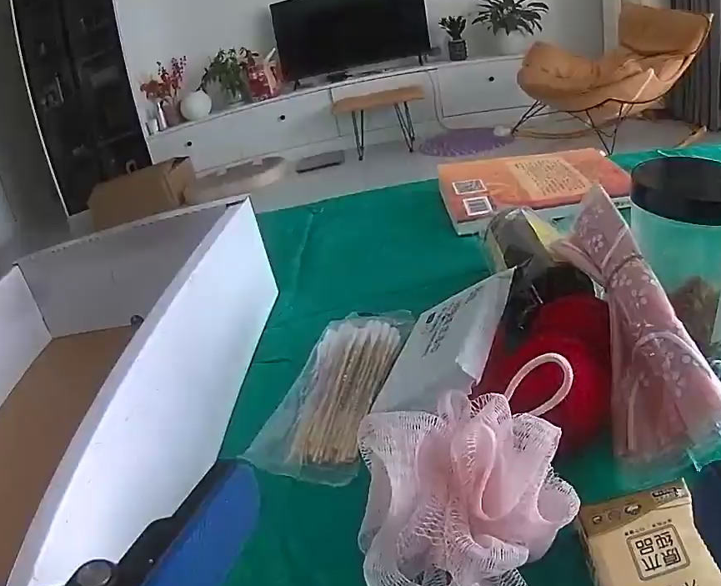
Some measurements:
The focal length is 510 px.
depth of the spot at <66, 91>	2815 mm.
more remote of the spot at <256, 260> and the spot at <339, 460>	The spot at <256, 260>.
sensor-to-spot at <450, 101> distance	2696 mm.
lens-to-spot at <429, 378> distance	274 mm.
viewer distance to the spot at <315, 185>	2498 mm.
